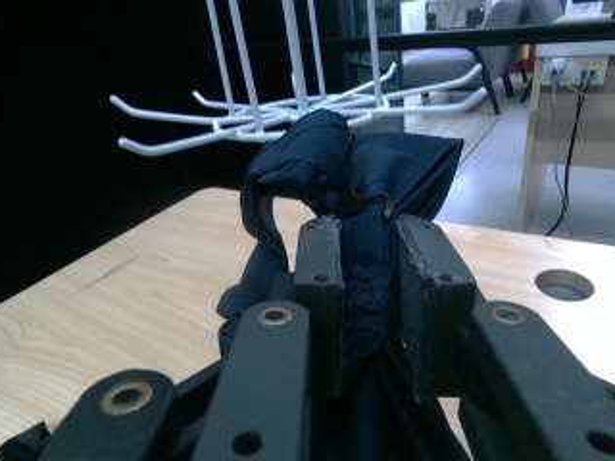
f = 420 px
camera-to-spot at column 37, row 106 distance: 106 cm.
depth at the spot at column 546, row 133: 130 cm.
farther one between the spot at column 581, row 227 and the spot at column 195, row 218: The spot at column 581, row 227.
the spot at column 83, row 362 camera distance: 38 cm.
